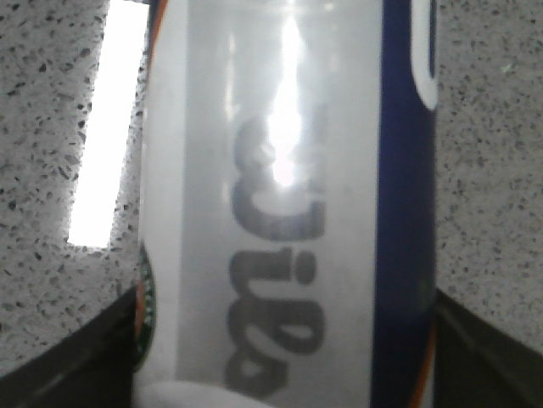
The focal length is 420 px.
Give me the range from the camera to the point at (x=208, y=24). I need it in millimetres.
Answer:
~75 mm.
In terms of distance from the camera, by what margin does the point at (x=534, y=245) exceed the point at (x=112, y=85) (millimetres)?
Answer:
~31 mm.
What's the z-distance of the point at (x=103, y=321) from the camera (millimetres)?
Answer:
~91 mm.
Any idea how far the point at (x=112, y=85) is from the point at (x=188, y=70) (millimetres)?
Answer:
~73 mm.
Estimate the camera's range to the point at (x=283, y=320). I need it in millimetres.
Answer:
~74 mm.
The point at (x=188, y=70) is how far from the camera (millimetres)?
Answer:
~76 mm.
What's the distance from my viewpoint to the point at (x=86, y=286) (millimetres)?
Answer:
~136 mm.
